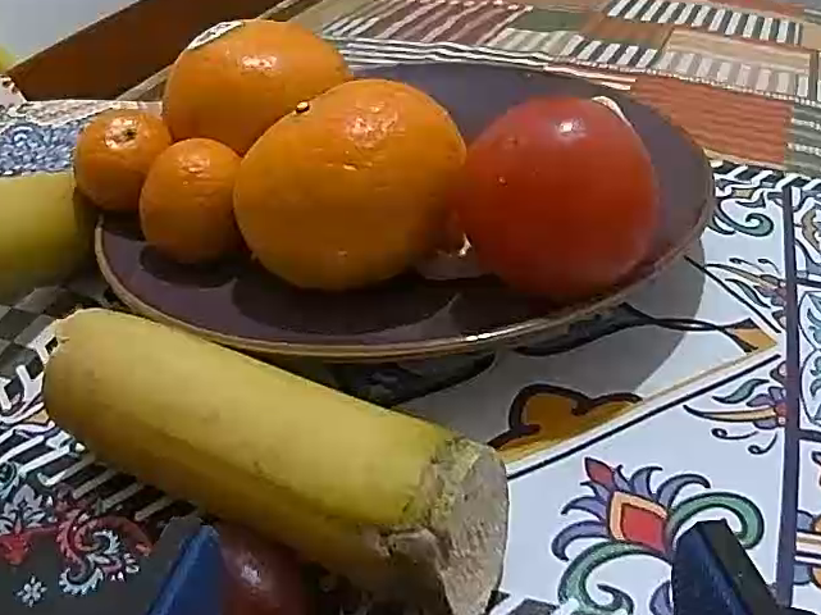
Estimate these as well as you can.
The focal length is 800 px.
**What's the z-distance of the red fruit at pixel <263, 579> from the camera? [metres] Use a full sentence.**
Measured from the camera, the red fruit at pixel <263, 579> is 0.138 metres away.

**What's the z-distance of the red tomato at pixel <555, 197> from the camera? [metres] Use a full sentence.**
Measured from the camera, the red tomato at pixel <555, 197> is 0.172 metres away.

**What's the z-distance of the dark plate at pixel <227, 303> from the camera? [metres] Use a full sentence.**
Measured from the camera, the dark plate at pixel <227, 303> is 0.213 metres away.

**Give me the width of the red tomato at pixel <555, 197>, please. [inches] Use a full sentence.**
The red tomato at pixel <555, 197> has a width of 1.8 inches.

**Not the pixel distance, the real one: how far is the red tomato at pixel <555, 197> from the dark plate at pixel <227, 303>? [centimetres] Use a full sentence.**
Measured in 3D, the distance from the red tomato at pixel <555, 197> to the dark plate at pixel <227, 303> is 9.6 centimetres.

